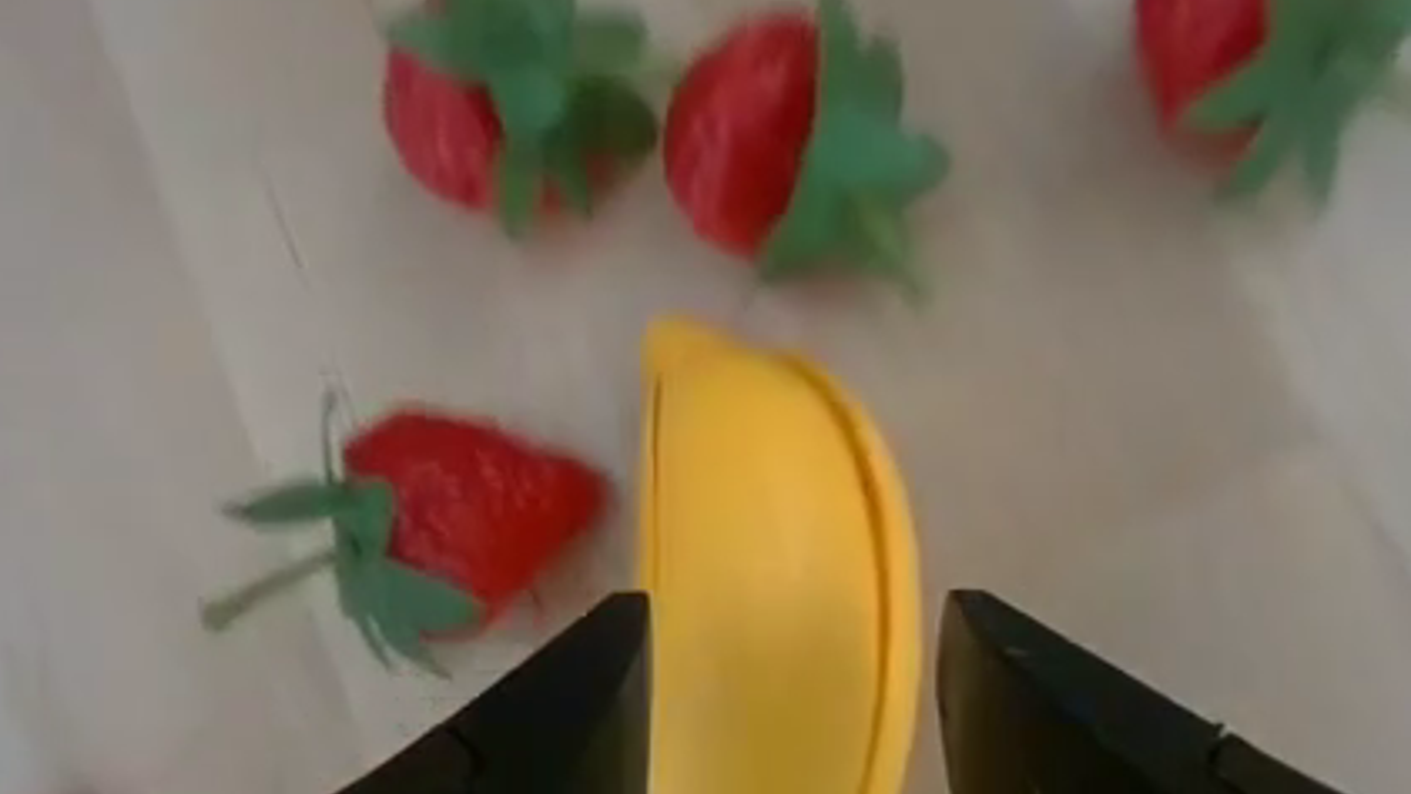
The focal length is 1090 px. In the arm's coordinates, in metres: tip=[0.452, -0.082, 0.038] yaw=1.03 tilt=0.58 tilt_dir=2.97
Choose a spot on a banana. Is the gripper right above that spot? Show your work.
Banana: pixel (769, 691)
Going straight down, the gripper lands at: (821, 644)
Gap right in the image ≈ -0.006 m
Gap up in the image ≈ -0.006 m
Image right, in the arm's axes = (cos(yaw), sin(yaw)) = (cos(1.03), sin(1.03)) = (0.515, 0.857)
Image up, in the arm's axes = (-sin(yaw), cos(yaw)) = (-0.857, 0.515)
Move = gap right × image right + gap up × image up = -0.006 × (0.515, 0.857) + (-0.006) × (-0.857, 0.515) = (0.002, -0.008) m
Target = tip + move = (0.452, -0.082) + (0.002, -0.008) = (0.454, -0.090) m
Length of the move = √(0.002² + (-0.008)²) = 0.008 m
Lined up (within 0.02 m)? 0.008 < 0.02, so yes
